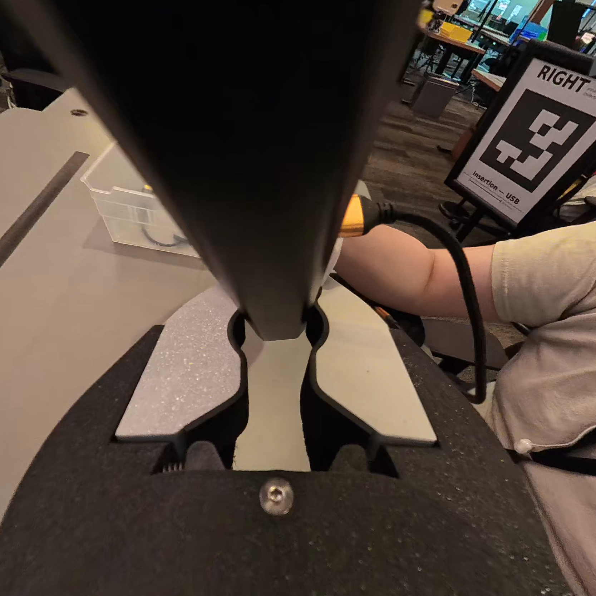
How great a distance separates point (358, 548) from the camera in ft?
0.15

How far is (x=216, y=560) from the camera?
42 mm

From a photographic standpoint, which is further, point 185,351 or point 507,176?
point 507,176

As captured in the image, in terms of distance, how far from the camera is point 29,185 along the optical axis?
419 millimetres

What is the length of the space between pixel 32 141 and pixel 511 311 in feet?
2.63

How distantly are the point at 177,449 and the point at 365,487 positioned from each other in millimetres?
39

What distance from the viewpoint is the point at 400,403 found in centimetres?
7.2

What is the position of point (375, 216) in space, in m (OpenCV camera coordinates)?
(0.029, -0.031, 0.111)

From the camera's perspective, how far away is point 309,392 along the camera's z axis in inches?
3.05

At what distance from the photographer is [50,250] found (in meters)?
0.36

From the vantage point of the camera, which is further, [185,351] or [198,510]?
[185,351]

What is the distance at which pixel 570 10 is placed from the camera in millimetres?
2126

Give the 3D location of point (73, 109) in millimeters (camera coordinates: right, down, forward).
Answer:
(-528, -440, 636)

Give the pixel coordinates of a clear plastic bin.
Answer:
(130, 207)

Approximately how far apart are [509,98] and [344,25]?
2.886ft

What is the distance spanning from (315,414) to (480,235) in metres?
2.61

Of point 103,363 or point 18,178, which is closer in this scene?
point 103,363

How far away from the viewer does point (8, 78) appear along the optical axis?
2.505 ft
